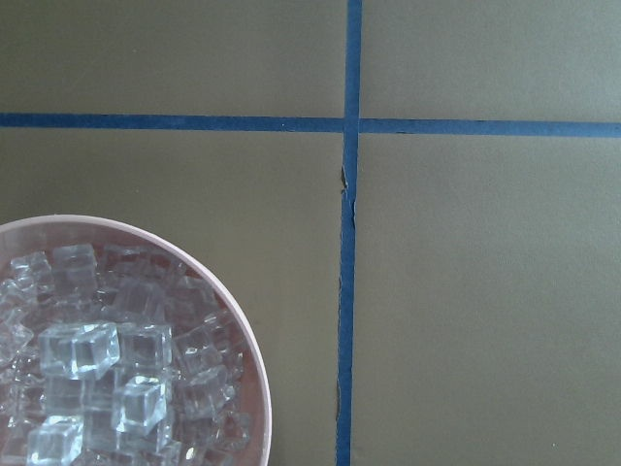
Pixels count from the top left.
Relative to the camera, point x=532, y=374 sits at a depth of 317 millimeters.
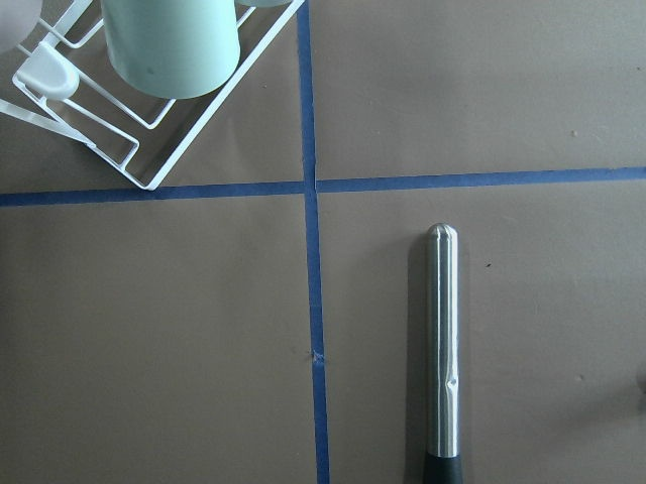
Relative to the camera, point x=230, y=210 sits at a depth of 359 millimeters.
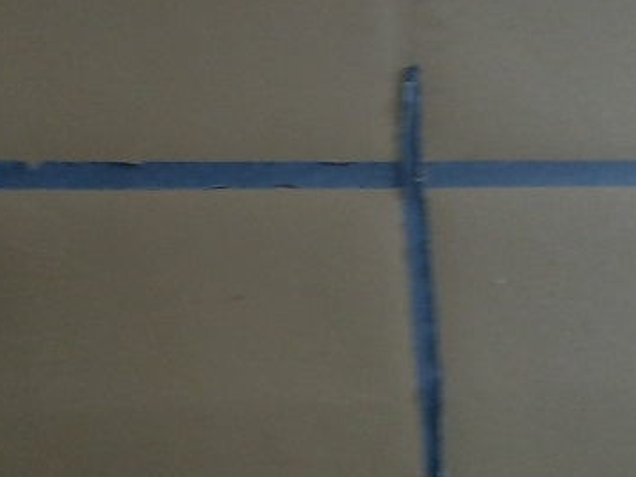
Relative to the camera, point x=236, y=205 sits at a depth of 291 millimeters.
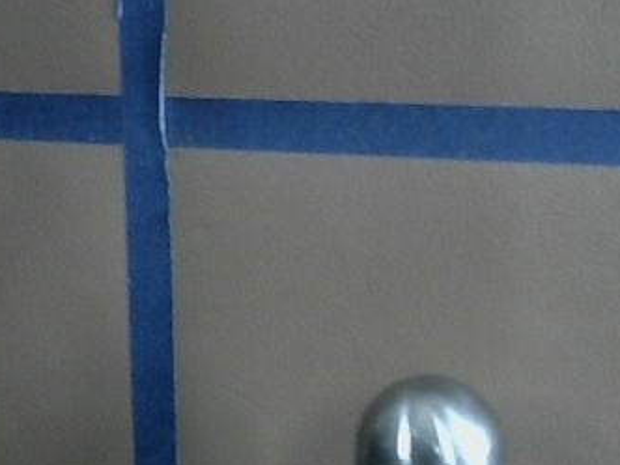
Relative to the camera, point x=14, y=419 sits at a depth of 193 millimeters.
